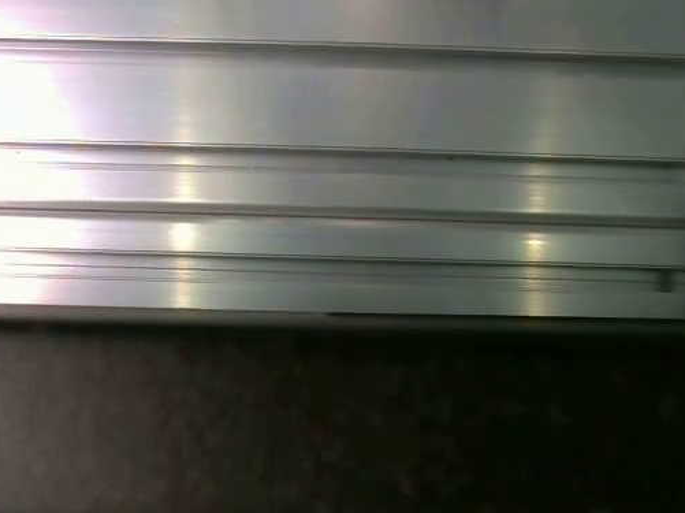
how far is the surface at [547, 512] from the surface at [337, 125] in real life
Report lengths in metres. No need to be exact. 0.15m.
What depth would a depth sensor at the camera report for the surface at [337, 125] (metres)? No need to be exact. 0.21m.
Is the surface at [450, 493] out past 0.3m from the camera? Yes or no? No.
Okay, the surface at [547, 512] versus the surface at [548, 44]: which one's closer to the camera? The surface at [547, 512].
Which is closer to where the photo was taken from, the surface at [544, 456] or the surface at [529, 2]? The surface at [544, 456].
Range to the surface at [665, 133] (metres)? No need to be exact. 0.21m.
